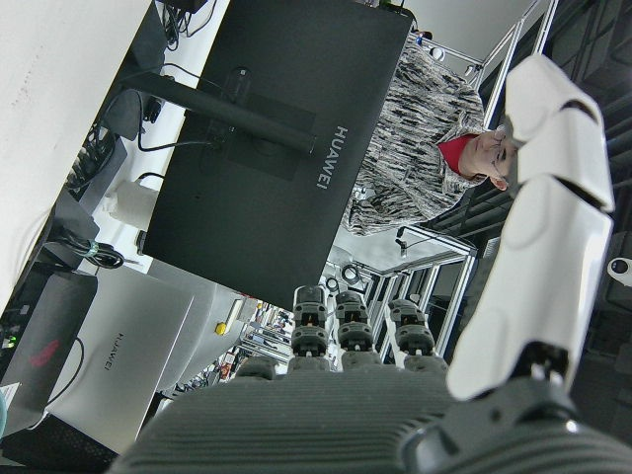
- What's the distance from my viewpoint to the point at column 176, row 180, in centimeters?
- 79.9cm
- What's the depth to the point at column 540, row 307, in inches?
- 3.7in
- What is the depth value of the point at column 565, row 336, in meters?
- 0.091m
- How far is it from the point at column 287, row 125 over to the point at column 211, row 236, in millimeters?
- 232mm
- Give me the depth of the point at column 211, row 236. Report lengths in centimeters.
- 78.7cm
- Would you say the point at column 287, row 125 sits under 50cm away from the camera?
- nope
